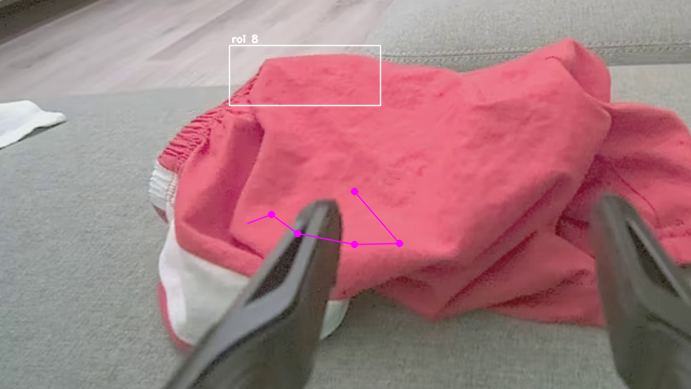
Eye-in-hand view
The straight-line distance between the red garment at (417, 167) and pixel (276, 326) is 153 mm.
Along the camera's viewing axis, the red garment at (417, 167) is 233 mm out.
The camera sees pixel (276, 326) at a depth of 86 mm.
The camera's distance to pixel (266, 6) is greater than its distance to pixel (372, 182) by 2026 mm.
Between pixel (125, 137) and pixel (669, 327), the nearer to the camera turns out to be pixel (669, 327).
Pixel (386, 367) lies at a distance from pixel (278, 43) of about 1770 mm.
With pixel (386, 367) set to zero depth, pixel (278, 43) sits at 1678 mm.
